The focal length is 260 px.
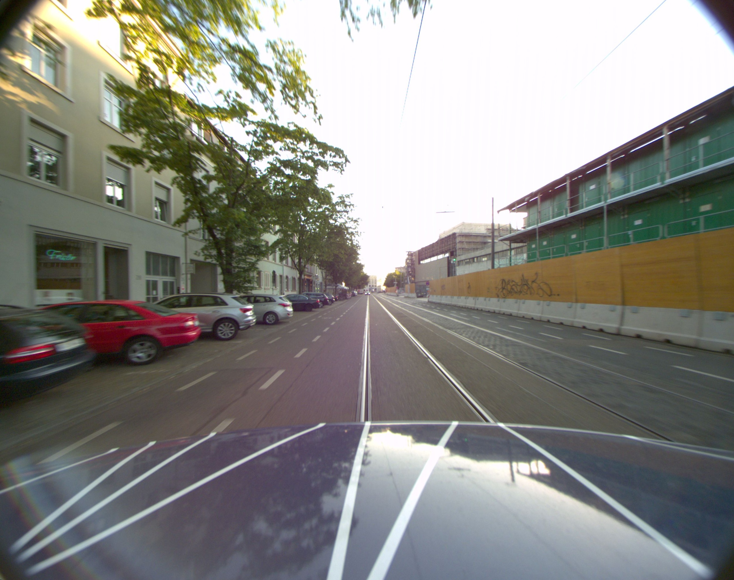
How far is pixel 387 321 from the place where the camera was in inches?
536

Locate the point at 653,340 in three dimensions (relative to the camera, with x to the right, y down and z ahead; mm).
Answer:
(8508, 1431, 7686)

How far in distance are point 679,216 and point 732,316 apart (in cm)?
886

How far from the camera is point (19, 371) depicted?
311 cm

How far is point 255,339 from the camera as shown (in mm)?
9625

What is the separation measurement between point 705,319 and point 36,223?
769 inches

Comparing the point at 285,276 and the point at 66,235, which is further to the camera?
the point at 285,276

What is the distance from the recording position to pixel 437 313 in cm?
1778

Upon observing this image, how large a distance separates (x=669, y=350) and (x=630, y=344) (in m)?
0.83

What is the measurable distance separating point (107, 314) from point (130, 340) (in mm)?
1220

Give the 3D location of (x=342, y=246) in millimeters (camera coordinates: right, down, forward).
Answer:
(-2359, -4165, 23311)

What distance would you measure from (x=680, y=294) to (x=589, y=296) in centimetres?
294

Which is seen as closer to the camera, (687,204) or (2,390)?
(2,390)

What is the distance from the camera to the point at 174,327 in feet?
19.8

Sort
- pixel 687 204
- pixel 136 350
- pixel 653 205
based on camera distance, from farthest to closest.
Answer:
pixel 653 205 → pixel 687 204 → pixel 136 350

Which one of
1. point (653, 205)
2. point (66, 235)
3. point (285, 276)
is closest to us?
point (66, 235)

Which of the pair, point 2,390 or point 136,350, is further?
point 136,350

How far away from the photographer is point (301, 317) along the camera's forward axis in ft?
55.1

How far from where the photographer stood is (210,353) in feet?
24.2

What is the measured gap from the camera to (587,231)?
16.2 metres

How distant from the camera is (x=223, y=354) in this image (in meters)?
7.41

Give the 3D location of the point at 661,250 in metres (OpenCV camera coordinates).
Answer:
(8.54, -1.24, 7.52)

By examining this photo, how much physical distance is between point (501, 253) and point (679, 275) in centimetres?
5818
